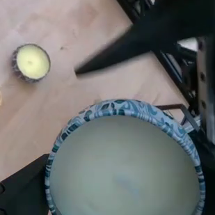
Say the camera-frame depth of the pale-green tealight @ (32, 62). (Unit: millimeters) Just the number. 371
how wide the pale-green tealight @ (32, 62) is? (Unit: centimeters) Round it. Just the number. 6
